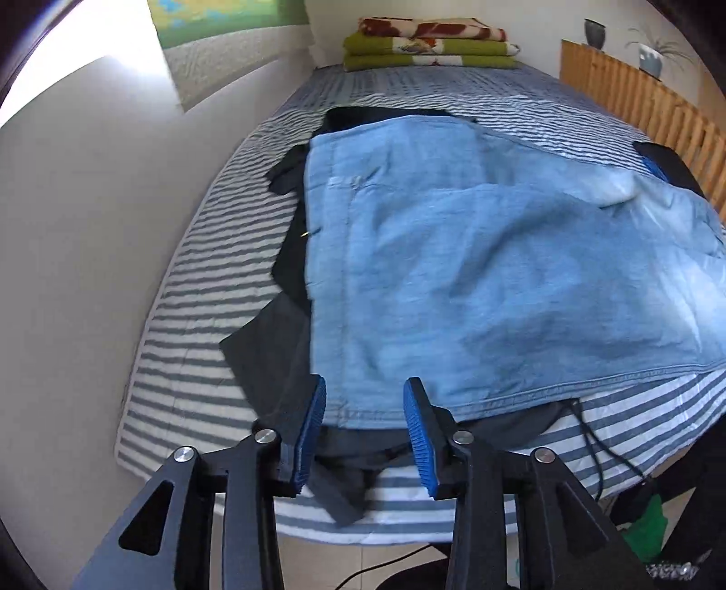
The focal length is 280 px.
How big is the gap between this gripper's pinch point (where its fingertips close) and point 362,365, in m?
0.090

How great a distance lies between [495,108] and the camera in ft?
1.535

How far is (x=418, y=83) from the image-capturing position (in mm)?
632

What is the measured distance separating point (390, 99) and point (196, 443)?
78.9 centimetres

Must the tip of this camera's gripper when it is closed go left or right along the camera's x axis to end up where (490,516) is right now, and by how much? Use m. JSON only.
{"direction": "right", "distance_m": 0.027}

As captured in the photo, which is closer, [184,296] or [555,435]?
[555,435]

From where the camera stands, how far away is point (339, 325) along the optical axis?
0.240 meters

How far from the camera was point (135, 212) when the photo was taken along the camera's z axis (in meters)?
0.290

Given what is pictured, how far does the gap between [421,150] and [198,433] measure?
0.414 metres

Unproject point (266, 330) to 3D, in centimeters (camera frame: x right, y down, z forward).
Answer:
(-10.1, 2.4, 27.7)

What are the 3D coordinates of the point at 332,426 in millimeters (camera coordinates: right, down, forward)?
(-24, 93, 203)

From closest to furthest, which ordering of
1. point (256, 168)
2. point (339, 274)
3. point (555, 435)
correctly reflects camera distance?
point (555, 435) → point (339, 274) → point (256, 168)

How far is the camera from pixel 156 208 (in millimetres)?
326

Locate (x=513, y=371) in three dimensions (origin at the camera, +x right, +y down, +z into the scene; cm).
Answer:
(11.5, 4.9, 18.8)

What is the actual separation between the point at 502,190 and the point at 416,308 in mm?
145

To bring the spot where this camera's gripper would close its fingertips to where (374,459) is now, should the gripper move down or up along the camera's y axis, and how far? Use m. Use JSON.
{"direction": "down", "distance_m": 0.081}

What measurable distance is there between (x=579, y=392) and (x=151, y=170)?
0.585 m

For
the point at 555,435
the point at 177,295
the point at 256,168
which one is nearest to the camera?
the point at 555,435

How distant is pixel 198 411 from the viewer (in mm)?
247

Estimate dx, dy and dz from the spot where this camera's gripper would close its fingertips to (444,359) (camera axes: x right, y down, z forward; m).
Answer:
(0.062, 0.005, 0.073)

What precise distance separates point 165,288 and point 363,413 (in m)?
0.368

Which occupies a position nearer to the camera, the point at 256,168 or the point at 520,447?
the point at 520,447

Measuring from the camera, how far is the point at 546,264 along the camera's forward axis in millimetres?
207

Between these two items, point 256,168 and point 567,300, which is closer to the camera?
point 567,300

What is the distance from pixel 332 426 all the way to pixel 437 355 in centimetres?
9.8

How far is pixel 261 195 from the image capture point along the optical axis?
1.381ft

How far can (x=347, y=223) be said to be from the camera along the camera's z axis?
0.898ft
